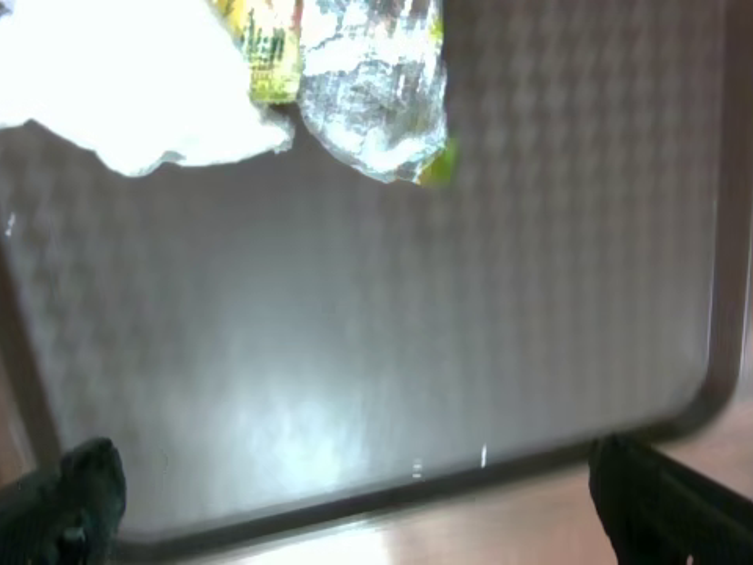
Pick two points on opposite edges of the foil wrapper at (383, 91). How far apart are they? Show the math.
Real span ≈ 6.6 cm
Opposite edges: (300, 91), (444, 91)
Span in pixels = 444 - 300 = 144 px
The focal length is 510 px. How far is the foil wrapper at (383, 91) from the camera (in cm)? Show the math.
Distance = focal length × real span / span in pixels = 510 × 6.6 / 144 = 23.4 cm
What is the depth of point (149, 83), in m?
0.212
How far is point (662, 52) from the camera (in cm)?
27.5
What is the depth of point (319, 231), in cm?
26.1
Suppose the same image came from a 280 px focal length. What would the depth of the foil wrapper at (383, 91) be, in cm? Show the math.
Distance = focal length × real span / span in pixels = 280 × 6.6 / 144 = 12.8 cm
